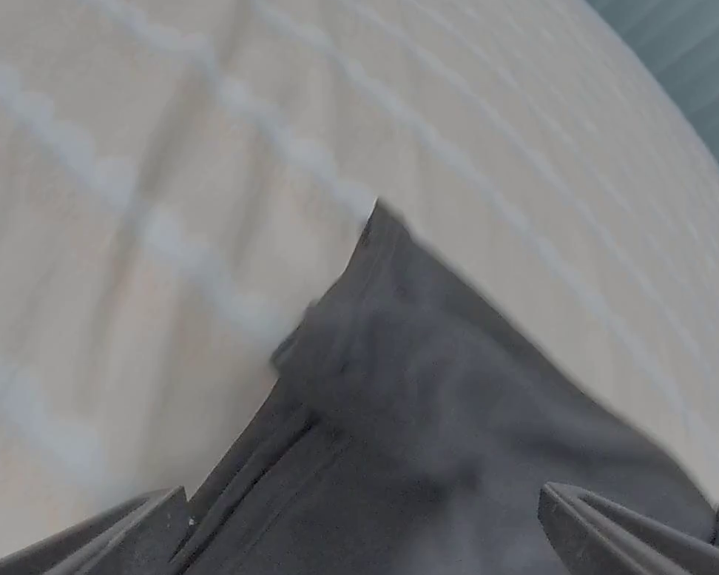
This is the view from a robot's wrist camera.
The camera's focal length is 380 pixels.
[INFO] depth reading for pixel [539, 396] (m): 0.183
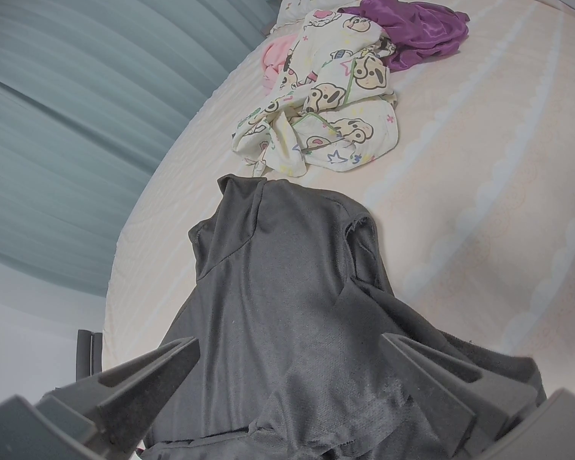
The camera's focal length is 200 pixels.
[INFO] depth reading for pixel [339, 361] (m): 0.119
